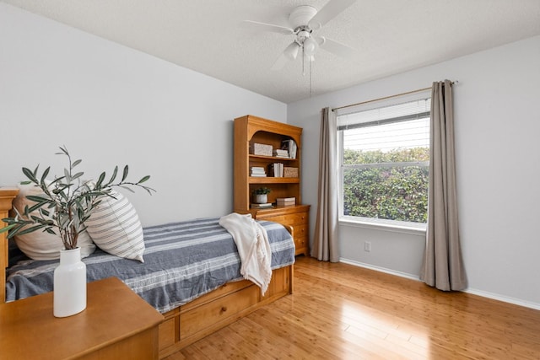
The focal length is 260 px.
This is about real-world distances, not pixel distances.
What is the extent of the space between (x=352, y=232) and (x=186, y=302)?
2532 millimetres

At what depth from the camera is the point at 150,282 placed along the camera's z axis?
162cm

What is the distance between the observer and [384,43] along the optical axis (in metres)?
2.48

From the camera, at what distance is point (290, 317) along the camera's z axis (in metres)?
2.21

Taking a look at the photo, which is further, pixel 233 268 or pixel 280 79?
pixel 280 79

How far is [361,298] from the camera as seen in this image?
259cm

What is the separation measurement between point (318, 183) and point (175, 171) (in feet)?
6.59

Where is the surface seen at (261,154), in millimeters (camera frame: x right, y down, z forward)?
(-111, -350, 3617)

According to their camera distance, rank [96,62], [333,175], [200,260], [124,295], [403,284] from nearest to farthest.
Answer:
[124,295]
[200,260]
[96,62]
[403,284]
[333,175]

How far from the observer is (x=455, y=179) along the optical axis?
2773 mm

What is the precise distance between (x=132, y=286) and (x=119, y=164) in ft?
4.75

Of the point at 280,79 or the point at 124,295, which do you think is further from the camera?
the point at 280,79

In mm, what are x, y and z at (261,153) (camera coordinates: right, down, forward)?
(-111, -375, 3633)

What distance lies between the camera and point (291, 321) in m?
2.15

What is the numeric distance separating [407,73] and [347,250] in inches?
95.0

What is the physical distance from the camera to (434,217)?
282 centimetres

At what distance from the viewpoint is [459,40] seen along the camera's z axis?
8.01ft

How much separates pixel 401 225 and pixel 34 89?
3941mm

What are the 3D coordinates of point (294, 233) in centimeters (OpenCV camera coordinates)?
(35, 79, 383)

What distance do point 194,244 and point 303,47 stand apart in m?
1.77

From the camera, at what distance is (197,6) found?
1971 millimetres

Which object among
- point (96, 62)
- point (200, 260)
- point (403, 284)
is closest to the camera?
point (200, 260)

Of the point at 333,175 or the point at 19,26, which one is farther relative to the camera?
the point at 333,175
